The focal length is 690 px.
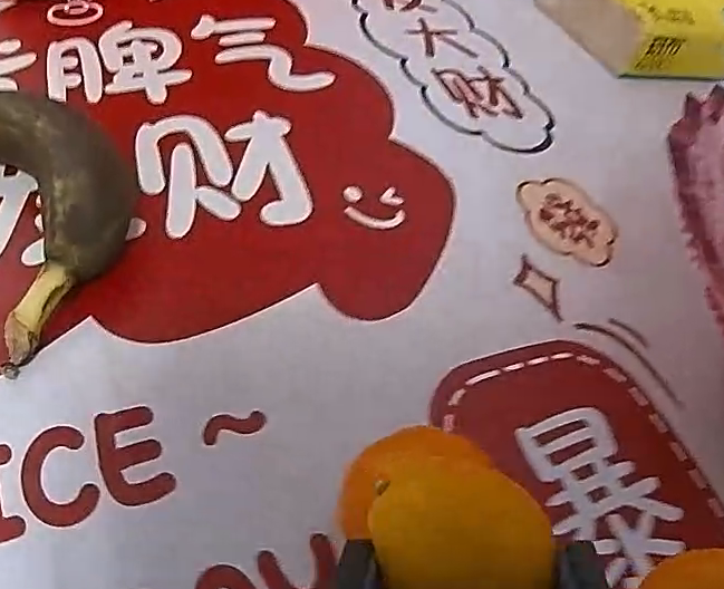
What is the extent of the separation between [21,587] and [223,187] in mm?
171

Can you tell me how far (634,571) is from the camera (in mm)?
201

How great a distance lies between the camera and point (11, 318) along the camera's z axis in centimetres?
20.3

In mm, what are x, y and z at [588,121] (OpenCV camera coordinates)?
(128, -104, 377)

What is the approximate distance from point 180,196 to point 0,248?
0.245 feet

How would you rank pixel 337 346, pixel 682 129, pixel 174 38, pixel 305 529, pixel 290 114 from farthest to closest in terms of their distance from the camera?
pixel 174 38 > pixel 290 114 > pixel 682 129 > pixel 337 346 > pixel 305 529

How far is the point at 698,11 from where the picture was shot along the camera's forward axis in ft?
1.37

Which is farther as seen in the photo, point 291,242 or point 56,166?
point 291,242

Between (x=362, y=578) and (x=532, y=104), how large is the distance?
32.6cm

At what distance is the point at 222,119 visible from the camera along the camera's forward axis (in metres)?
0.30

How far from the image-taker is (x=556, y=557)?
110 millimetres

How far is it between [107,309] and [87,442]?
0.05m

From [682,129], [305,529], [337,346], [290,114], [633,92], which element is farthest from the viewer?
[633,92]

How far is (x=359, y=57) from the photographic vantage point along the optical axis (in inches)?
14.39

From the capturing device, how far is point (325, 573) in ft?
0.60

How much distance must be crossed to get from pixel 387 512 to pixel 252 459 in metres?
0.10

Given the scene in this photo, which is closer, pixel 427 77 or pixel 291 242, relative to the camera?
pixel 291 242

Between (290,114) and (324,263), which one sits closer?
(324,263)

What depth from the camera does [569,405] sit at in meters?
0.24

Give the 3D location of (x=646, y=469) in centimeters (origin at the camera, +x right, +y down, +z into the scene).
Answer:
(10.3, 6.2, 22.9)

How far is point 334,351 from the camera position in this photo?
0.770 feet

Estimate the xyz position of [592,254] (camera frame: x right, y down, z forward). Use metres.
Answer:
(0.103, -0.019, 0.298)

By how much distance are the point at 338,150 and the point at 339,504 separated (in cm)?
16.7
